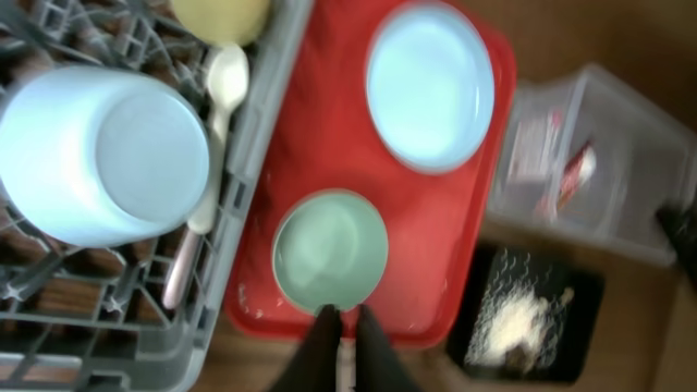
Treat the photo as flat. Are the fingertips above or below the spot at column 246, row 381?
above

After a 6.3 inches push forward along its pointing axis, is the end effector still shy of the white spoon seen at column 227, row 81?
yes

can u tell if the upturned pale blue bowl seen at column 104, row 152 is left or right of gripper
left

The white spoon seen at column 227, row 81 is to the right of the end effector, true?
no

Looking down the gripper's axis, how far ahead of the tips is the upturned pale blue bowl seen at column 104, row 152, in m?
0.109 meters

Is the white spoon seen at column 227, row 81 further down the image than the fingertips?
no

